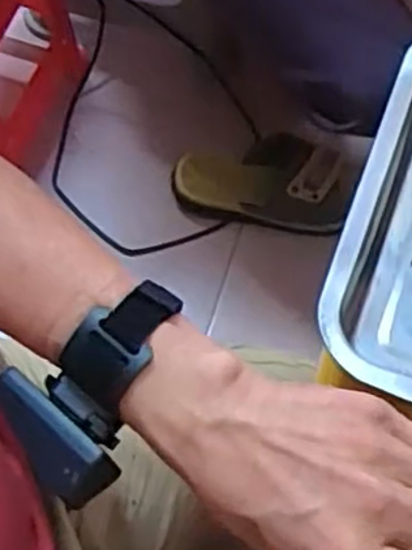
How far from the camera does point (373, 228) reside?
49.8 centimetres

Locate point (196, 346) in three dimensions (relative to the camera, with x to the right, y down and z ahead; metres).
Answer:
(-0.005, 0.033, 0.389)

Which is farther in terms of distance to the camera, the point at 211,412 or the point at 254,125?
the point at 254,125

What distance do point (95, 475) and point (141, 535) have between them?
20.8 centimetres

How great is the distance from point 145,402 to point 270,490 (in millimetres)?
67

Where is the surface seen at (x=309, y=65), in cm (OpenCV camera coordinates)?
(9.7, -19.6, 77.3)

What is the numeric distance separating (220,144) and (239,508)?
0.85 m

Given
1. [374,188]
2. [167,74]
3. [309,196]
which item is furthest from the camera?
[167,74]

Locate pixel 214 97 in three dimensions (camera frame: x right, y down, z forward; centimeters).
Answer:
(1.2, -24.6, 114.3)

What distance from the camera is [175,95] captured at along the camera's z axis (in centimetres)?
115.1

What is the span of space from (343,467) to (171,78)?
866 millimetres

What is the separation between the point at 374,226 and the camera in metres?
0.50

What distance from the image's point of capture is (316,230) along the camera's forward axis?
1.03 meters

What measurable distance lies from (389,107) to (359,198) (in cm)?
6.3

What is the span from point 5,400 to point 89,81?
0.81 meters

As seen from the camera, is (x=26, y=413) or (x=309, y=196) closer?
(x=26, y=413)

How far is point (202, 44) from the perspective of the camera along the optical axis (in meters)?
1.09

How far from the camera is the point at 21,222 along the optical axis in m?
0.40

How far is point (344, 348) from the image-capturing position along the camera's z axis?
16.67 inches

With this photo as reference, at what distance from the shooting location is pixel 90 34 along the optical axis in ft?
3.75

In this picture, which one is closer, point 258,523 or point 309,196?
point 258,523

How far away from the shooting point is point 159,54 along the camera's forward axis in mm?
1118

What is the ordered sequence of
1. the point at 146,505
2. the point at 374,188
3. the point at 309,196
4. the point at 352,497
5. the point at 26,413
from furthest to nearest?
the point at 309,196 > the point at 146,505 > the point at 374,188 > the point at 26,413 > the point at 352,497
